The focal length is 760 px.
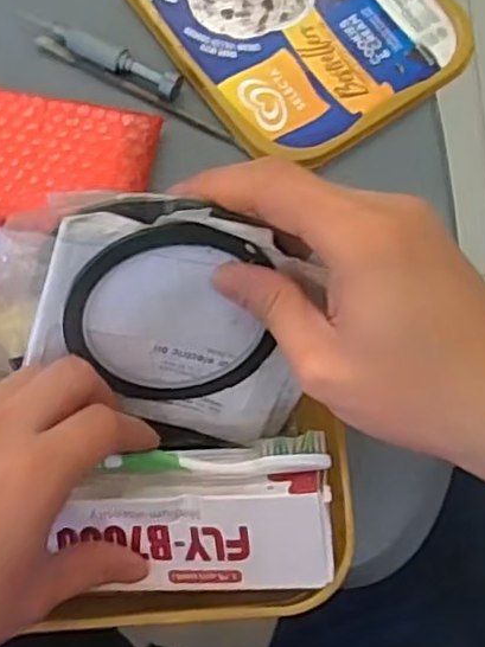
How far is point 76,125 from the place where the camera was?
0.434 m

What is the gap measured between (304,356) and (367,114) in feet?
0.748

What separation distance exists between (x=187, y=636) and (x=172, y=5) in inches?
18.18

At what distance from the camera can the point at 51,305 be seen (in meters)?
0.311

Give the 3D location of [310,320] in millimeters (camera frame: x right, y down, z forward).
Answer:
(25, -1, 293)

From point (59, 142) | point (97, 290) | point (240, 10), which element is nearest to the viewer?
point (97, 290)

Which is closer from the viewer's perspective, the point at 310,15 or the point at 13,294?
the point at 13,294

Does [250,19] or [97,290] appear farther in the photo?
[250,19]

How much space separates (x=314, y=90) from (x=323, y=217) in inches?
8.76

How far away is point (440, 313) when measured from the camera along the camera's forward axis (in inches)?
10.43

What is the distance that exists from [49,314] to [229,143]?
7.51 inches

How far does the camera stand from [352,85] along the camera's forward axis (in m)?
0.466

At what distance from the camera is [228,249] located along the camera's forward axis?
11.97 inches

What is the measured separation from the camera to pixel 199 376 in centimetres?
35.2

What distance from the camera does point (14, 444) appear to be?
268 mm

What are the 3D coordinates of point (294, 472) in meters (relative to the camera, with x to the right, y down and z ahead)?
(0.022, 0.064, 0.334)

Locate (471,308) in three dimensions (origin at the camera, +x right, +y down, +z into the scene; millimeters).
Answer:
(78, -5, 273)

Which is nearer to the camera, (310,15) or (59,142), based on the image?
(59,142)

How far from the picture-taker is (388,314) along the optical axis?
0.261 m

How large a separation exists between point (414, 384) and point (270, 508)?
91mm

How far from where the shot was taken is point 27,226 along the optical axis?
0.300 metres

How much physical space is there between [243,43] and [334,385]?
0.893 ft

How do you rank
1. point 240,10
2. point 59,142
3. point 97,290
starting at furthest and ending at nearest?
point 240,10 → point 59,142 → point 97,290
